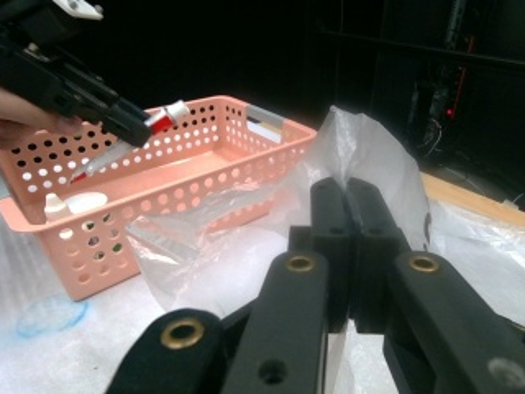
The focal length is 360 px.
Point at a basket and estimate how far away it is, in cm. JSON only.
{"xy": [232, 145], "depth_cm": 53.8}
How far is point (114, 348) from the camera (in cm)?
25.5
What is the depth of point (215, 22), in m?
1.196
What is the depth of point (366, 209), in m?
0.091
